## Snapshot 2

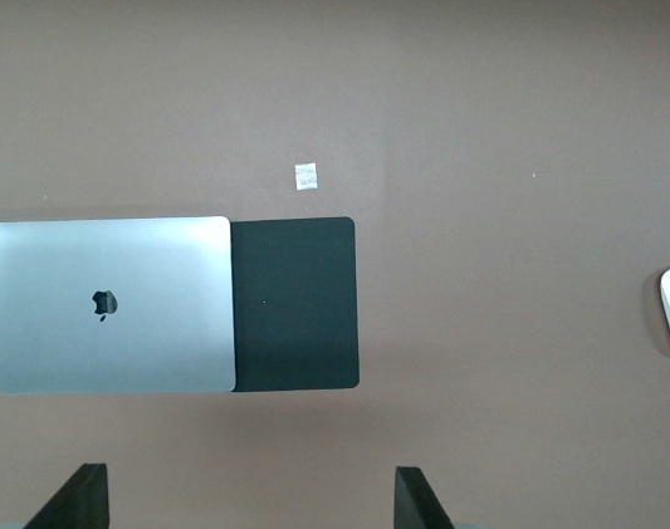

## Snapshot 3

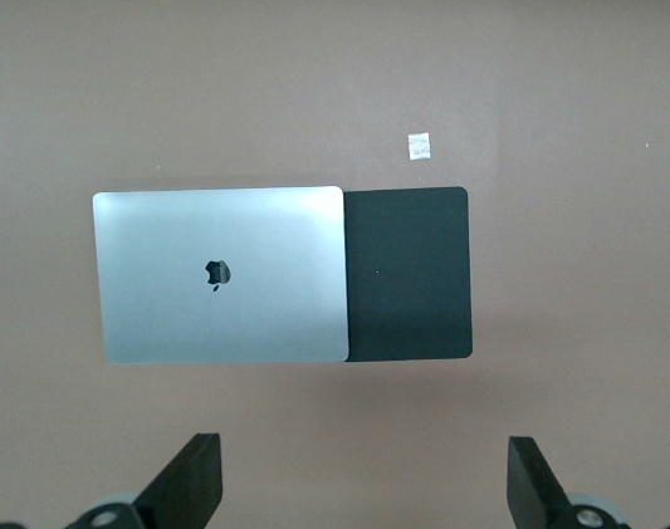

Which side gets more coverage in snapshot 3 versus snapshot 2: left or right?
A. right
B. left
B
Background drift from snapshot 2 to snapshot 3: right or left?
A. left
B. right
B
